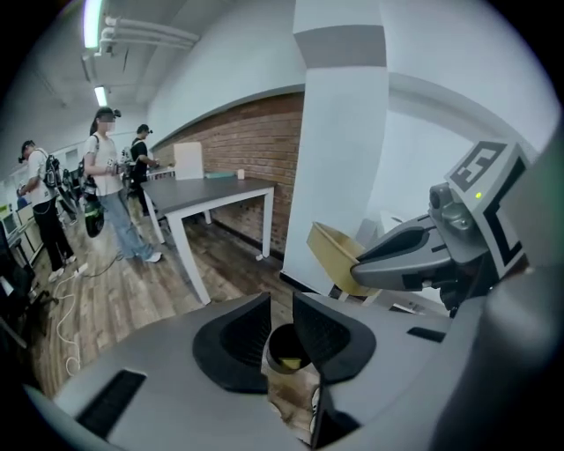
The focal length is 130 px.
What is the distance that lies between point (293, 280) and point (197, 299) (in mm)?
761

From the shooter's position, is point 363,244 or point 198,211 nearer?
point 198,211

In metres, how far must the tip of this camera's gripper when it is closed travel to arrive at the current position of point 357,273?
0.075

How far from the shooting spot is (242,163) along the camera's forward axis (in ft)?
3.857

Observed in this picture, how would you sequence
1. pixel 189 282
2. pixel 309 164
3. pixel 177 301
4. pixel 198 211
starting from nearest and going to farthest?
1. pixel 198 211
2. pixel 309 164
3. pixel 177 301
4. pixel 189 282

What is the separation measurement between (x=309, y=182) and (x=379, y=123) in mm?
451

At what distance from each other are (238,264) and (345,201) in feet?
3.497

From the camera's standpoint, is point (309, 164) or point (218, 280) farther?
point (218, 280)

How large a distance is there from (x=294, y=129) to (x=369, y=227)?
32.99 inches

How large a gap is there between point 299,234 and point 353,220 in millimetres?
354

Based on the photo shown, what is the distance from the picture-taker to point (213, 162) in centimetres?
140.5

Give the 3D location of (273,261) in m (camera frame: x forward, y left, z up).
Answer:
(1.313, 0.076, -0.353)

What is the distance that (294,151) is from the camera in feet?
2.897

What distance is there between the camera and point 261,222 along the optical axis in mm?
1312

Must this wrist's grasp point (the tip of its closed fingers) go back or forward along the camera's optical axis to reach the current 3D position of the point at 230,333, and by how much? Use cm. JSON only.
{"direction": "back", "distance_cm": 5.1}

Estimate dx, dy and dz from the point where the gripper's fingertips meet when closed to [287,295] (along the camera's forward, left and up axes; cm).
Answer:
(86.6, -4.3, -49.2)

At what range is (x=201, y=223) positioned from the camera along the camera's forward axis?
72.71 inches

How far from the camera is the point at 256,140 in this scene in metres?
1.010

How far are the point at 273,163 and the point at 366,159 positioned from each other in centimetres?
69.6

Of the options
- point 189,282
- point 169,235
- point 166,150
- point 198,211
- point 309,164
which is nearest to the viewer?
point 198,211

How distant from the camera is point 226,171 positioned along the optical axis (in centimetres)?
133.3

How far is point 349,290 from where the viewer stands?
14.7 centimetres

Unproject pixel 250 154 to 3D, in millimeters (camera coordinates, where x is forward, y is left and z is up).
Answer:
(1090, 272, 641)

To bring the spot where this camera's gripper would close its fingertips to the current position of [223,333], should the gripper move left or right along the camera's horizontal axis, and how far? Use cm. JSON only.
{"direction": "left", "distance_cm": 3.7}

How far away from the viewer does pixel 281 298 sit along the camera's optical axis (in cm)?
94.9

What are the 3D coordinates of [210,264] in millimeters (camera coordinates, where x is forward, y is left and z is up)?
(1168, 682, -371)

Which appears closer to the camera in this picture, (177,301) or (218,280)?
(177,301)
